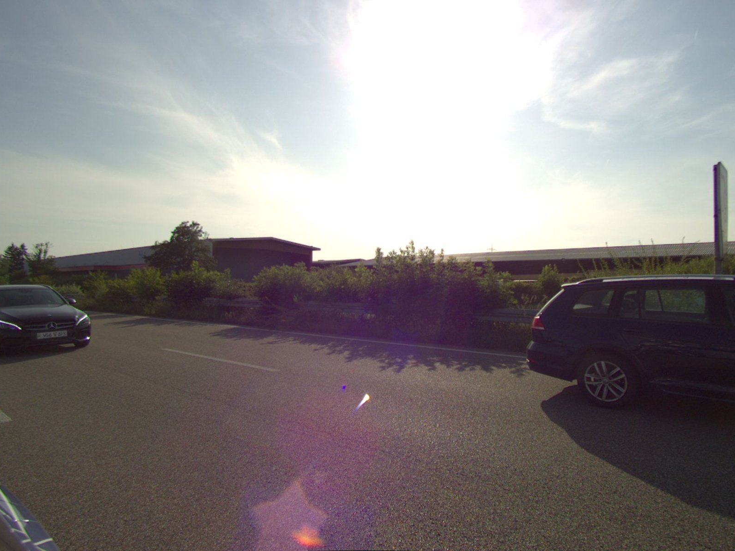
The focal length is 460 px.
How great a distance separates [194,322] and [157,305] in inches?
141

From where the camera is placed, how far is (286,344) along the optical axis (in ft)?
35.2

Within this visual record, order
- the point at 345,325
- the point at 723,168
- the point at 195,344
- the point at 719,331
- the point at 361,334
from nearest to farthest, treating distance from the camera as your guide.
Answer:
1. the point at 719,331
2. the point at 723,168
3. the point at 195,344
4. the point at 361,334
5. the point at 345,325

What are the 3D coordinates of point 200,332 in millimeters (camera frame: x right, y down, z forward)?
(-5023, 1655, 13801)

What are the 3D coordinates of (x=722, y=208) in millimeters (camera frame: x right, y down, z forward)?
(6241, -1151, 8021)

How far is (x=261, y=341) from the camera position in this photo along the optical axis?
36.9 ft

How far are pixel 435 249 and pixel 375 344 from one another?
9.77 feet

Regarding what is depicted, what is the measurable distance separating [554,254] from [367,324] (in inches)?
2540

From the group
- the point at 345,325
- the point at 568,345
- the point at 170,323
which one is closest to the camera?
the point at 568,345

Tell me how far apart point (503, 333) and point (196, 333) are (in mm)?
10218

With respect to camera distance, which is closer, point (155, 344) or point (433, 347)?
point (433, 347)

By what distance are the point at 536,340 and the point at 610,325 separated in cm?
82

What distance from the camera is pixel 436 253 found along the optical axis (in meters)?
11.8

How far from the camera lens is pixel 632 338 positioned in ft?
16.1

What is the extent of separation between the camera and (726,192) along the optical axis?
767cm

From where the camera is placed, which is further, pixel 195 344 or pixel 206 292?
pixel 206 292

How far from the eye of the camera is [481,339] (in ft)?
20.1

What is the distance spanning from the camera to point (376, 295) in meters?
12.7

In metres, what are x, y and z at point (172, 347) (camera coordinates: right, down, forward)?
(-4.53, 1.62, 10.69)

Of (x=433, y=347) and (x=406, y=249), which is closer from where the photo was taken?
(x=433, y=347)

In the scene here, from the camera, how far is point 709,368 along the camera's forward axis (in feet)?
14.7

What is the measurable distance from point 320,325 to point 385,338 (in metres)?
2.89

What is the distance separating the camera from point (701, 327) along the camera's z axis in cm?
466
